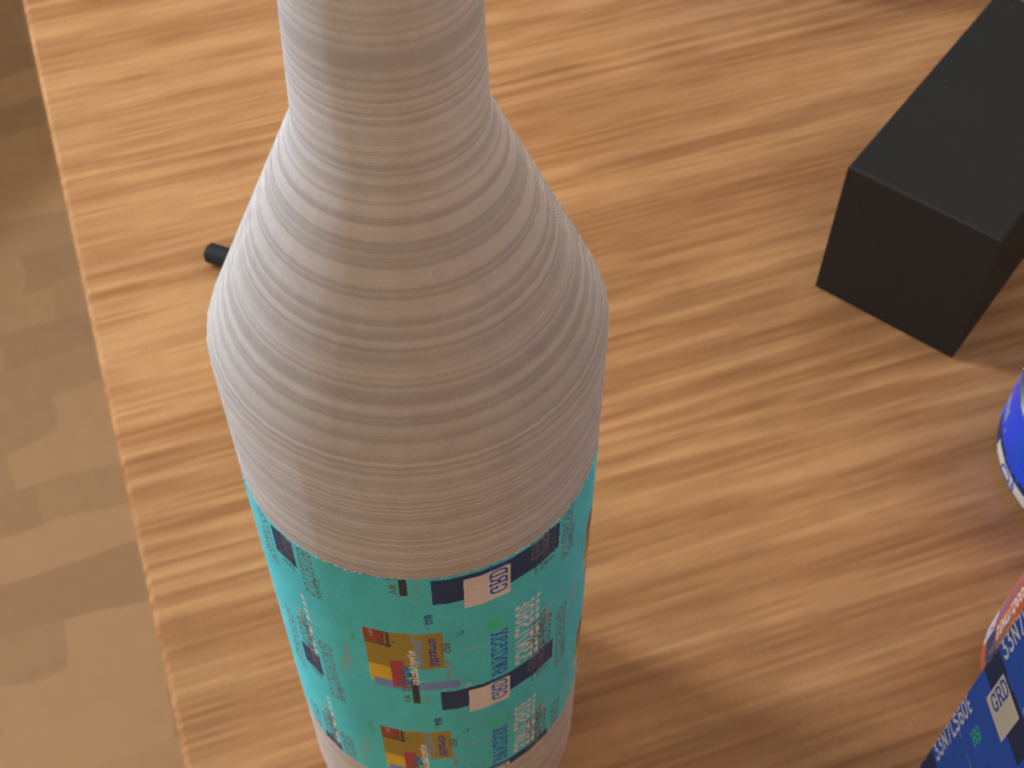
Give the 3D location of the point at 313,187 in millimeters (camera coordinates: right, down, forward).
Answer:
(-31, -31, 216)

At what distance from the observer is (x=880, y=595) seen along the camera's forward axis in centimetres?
43.4

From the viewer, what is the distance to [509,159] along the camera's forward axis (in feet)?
0.738

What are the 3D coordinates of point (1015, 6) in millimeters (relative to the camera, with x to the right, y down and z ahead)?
(185, -139, 508)

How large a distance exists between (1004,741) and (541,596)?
98mm

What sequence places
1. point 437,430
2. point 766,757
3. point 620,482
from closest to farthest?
point 437,430
point 766,757
point 620,482

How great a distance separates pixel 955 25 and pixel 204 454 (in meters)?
0.369

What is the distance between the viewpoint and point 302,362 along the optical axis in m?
0.232

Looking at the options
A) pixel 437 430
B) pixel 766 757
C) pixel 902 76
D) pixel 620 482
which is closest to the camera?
pixel 437 430

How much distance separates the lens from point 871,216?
0.468m

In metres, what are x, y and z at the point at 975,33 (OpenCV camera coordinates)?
(0.167, -0.127, 0.499)

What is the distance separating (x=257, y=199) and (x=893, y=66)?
41.6cm

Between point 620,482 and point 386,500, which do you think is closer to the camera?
point 386,500

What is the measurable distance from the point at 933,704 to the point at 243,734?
20.5cm

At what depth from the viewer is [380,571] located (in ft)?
0.875

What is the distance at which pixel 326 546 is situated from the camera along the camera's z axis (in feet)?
0.870

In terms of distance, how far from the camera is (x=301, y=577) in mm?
285

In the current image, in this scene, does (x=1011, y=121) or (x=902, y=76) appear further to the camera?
(x=902, y=76)

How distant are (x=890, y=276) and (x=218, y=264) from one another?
242 millimetres

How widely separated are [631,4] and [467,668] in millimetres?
383

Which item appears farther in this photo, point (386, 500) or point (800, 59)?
point (800, 59)

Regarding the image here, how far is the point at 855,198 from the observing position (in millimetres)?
467

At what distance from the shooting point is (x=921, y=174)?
1.499 feet
